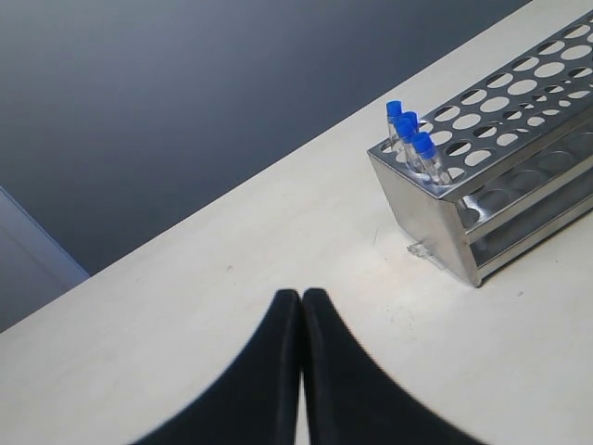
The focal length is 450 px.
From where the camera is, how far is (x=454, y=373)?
301 mm

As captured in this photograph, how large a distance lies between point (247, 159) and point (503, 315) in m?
0.818

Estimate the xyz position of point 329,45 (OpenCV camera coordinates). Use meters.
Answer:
(0.076, -0.345, 1.011)

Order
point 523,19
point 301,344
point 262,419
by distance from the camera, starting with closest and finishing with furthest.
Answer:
1. point 262,419
2. point 301,344
3. point 523,19

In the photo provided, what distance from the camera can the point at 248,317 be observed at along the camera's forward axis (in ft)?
1.478

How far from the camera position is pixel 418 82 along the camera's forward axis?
2.283 ft

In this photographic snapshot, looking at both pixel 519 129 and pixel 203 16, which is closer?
pixel 519 129

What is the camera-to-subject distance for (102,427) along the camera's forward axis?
0.421 m

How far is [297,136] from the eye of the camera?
1.082 metres

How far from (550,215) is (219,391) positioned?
340mm

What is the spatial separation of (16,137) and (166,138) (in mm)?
303

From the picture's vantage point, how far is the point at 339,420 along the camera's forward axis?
0.065 m

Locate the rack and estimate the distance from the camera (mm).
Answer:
(435, 218), 336 mm

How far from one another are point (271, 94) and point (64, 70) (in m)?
0.422

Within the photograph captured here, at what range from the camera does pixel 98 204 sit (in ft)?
3.413

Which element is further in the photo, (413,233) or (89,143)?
(89,143)

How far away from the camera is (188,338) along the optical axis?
468 mm

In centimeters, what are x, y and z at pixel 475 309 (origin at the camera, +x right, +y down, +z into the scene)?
(13.1, 7.8, 33.3)
